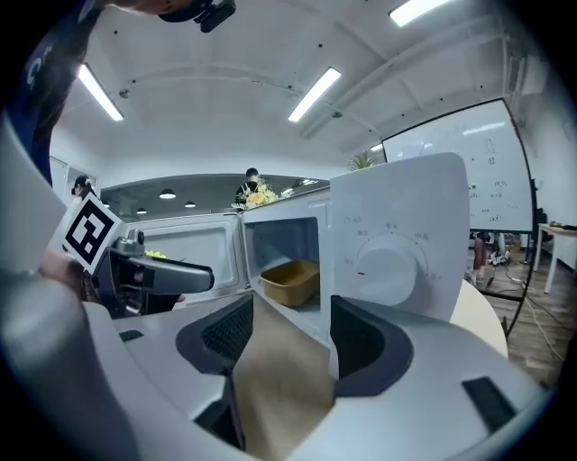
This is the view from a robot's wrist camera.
Say the depth of the point at (354, 175).
Answer:
roughly 9 centimeters
How far is the point at (184, 145) to the open white microwave at (397, 243)?
Answer:
roughly 355 centimeters
Between the open white microwave at (397, 243) and the point at (311, 122), which is further from where the shot was taken?
Answer:
the point at (311, 122)
how far away is the point at (311, 122) from the point at (163, 238)
Answer:
roughly 389 centimeters
